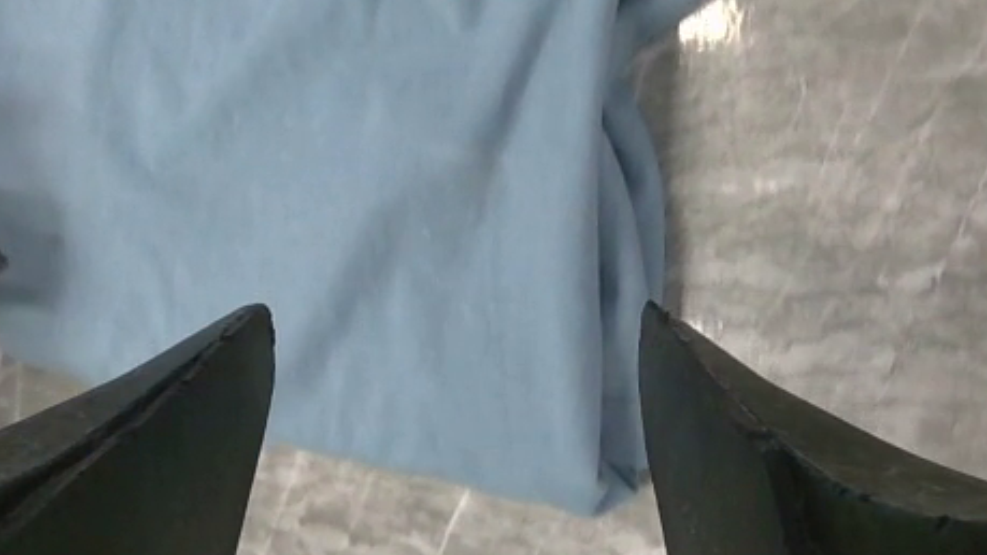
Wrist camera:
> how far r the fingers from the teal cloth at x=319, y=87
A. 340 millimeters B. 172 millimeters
B
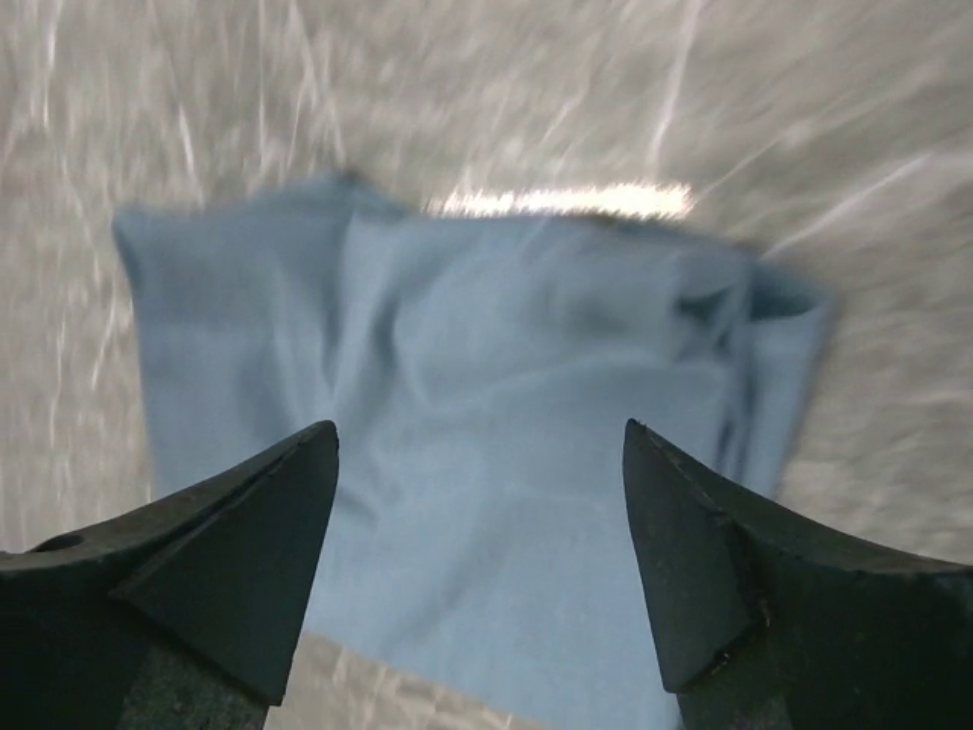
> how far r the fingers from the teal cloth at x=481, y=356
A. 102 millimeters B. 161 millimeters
A
